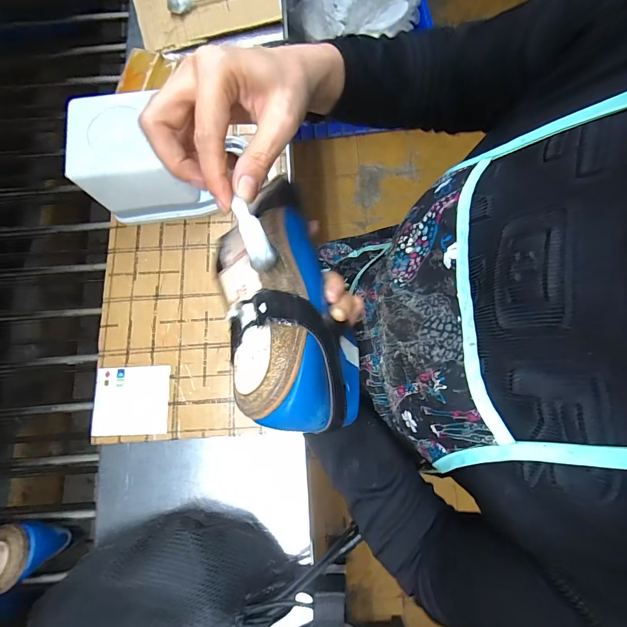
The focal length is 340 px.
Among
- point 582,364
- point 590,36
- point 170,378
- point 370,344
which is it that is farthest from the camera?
point 170,378

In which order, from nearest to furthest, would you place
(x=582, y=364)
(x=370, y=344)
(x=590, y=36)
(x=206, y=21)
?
1. (x=582, y=364)
2. (x=590, y=36)
3. (x=370, y=344)
4. (x=206, y=21)

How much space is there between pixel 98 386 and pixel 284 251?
0.311 meters

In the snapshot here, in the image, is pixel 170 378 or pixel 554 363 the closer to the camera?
pixel 554 363

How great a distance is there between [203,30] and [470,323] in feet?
1.963

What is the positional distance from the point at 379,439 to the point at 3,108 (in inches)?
31.27

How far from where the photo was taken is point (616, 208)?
0.138 metres

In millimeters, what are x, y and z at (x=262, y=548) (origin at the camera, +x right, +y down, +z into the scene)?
(-50, 240, 359)

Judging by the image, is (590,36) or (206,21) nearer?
(590,36)

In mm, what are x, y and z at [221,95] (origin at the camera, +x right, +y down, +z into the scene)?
(-50, -121, 193)

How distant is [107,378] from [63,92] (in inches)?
20.22

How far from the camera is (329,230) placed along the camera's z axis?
4.279 feet

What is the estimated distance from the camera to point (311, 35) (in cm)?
109.1

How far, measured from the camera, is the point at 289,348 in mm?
213

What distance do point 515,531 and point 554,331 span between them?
0.103 meters

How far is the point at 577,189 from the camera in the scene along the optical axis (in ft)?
0.504

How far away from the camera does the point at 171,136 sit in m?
0.203

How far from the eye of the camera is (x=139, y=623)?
12.20 inches

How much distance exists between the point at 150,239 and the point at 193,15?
0.363 meters

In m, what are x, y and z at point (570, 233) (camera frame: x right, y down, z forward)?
(0.118, -0.037, 0.149)

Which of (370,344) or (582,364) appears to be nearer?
(582,364)

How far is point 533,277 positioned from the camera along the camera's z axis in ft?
0.515

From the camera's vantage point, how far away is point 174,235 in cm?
45.1
